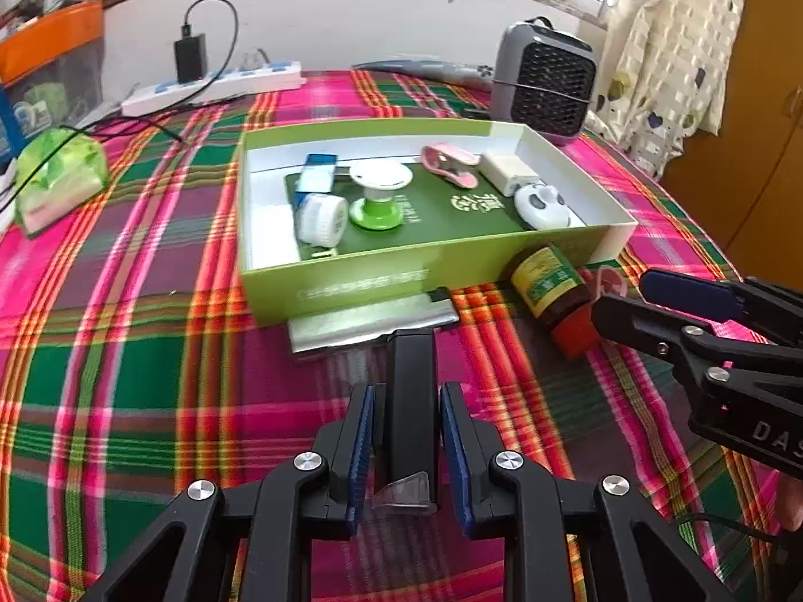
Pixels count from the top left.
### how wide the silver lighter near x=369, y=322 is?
1.7 centimetres

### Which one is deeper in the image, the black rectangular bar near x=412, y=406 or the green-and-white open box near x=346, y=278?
The green-and-white open box

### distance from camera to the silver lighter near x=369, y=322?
15.1 centimetres

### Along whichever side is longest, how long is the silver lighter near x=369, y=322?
7.4 centimetres

